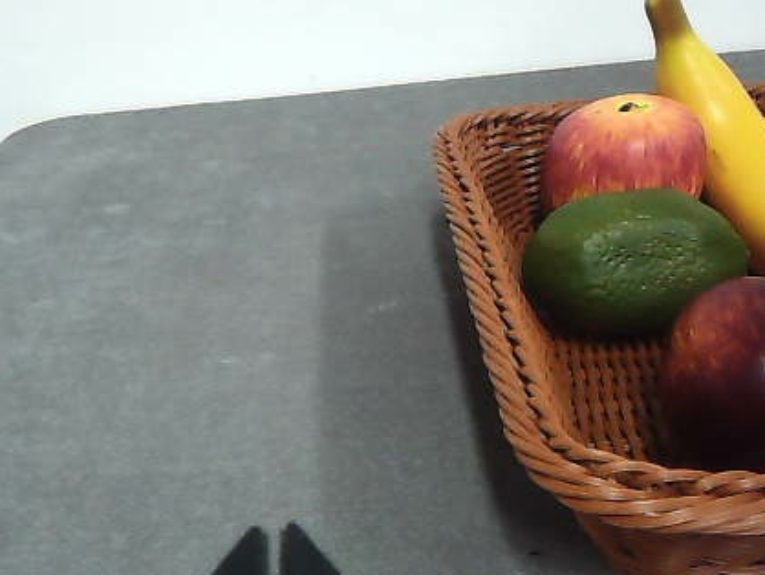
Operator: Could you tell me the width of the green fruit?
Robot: approx. 2.2 inches
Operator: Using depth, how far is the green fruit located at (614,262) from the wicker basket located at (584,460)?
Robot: approx. 5.0 inches
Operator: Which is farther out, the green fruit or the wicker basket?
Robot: the green fruit
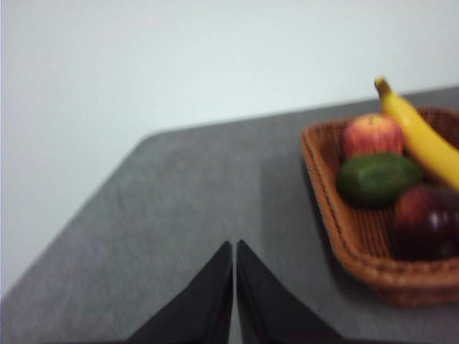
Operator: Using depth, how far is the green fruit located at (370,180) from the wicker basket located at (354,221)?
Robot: approx. 1.7 inches
